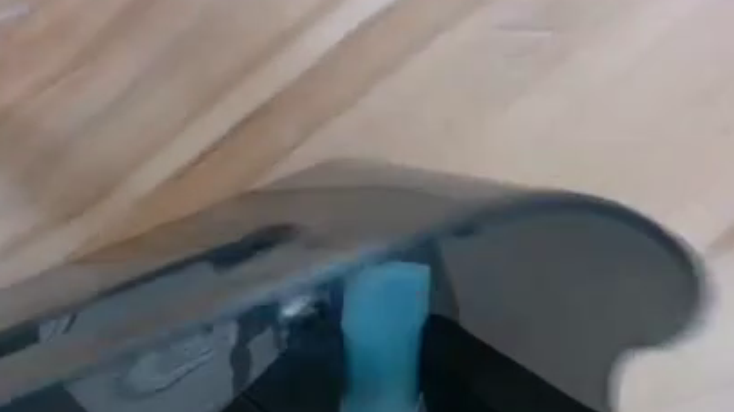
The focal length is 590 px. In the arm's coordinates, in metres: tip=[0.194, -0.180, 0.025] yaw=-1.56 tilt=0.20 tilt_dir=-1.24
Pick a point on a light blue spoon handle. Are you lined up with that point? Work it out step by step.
Light blue spoon handle: pixel (382, 365)
Where the gripper would land: (387, 347)
Error right in the image ≈ -0.006 m
Error up in the image ≈ 0.005 m (measured in the arm's xy plane; from this camera angle, the point appears below the landing spot)
Image right, in the arm's axes = (cos(yaw), sin(yaw)) = (cos(-1.56), sin(-1.56)) = (0.011, -1.000)
Image up, in the arm's axes = (-sin(yaw), cos(yaw)) = (1.000, 0.011)
Move = error right × image right + error up × image up = -0.006 × (0.011, -1.000) + 0.005 × (1.000, 0.011) = (0.005, 0.006) m
Goal = tip + move = (0.194, -0.180) + (0.005, 0.006) = (0.199, -0.174) m
Distance to move = √(0.005² + 0.006²) = 0.008 m
Lined up (within 0.02 m)? 0.008 < 0.02, so yes
